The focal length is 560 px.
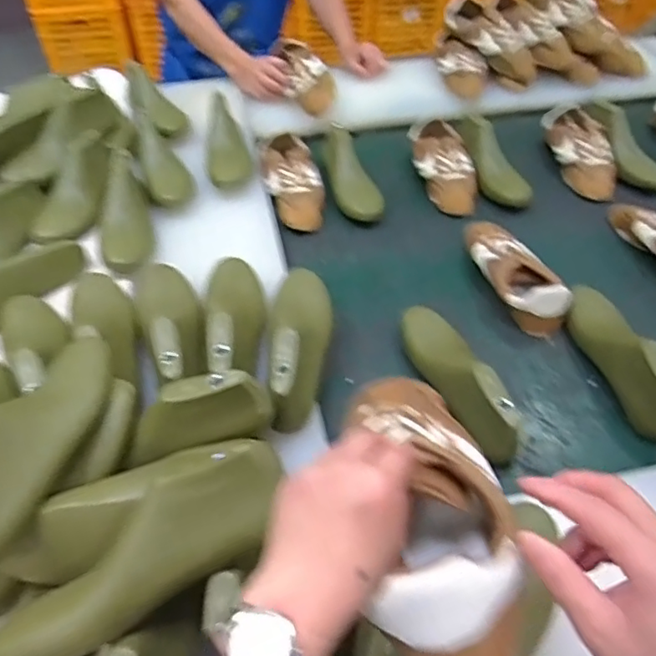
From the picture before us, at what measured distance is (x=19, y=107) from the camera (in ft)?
3.21

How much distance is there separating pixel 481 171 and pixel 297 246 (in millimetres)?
386

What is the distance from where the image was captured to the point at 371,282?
0.91m

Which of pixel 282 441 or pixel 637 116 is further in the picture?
pixel 637 116

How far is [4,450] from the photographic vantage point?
46.4 cm

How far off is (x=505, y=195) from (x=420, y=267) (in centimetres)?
24.0

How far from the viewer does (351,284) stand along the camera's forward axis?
2.973ft

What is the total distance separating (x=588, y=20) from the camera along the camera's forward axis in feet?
3.95

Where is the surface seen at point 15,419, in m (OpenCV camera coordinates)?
(-0.271, 0.080, 0.487)

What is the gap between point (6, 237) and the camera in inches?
33.04

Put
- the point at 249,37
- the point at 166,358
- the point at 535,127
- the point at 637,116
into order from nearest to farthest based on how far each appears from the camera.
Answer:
the point at 166,358 → the point at 535,127 → the point at 637,116 → the point at 249,37

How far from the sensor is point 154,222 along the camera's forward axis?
922 mm

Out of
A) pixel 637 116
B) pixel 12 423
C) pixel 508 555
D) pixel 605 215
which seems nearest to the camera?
pixel 508 555

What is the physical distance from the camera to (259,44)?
1.45 m

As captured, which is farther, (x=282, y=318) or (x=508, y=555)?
(x=282, y=318)

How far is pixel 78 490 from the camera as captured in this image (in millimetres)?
510

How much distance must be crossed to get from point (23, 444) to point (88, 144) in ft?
2.08

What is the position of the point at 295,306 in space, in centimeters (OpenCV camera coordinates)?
(-4.2, -2.8, 73.3)

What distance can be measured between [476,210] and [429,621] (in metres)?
0.87

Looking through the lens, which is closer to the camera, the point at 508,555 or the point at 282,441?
the point at 508,555

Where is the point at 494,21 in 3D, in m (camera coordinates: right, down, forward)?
(0.356, -0.657, 1.199)

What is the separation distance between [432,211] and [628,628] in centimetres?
83.3

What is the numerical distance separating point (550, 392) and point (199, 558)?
517mm
